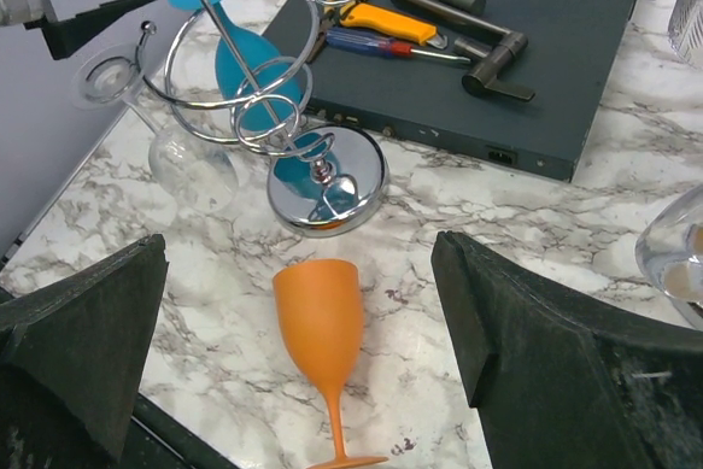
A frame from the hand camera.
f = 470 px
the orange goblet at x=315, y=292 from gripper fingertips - 28.2 cm
